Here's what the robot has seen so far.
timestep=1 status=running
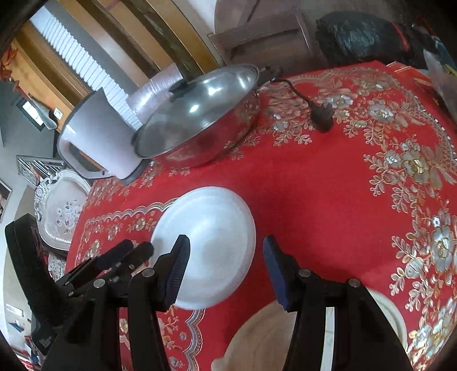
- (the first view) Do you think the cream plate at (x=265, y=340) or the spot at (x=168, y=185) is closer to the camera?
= cream plate at (x=265, y=340)
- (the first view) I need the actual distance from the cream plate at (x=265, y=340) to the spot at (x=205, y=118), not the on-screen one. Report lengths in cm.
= 37.9
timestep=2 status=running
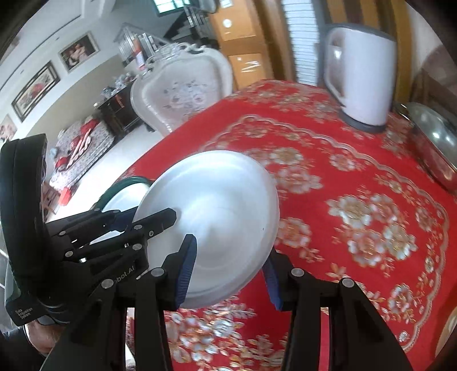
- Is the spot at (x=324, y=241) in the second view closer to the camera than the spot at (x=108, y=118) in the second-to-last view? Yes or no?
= yes
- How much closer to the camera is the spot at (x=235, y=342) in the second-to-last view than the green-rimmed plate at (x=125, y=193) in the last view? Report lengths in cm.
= 16.7
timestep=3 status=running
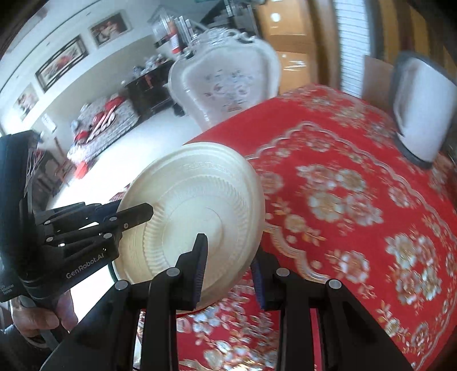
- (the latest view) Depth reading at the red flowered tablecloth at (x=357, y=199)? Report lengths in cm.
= 22.4
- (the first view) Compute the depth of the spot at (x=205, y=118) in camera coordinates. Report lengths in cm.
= 34.8
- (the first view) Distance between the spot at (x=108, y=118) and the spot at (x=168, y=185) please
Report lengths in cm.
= 22.2
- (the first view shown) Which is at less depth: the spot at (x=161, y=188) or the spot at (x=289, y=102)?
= spot at (x=289, y=102)
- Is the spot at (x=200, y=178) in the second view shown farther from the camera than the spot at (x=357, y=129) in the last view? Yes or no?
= no
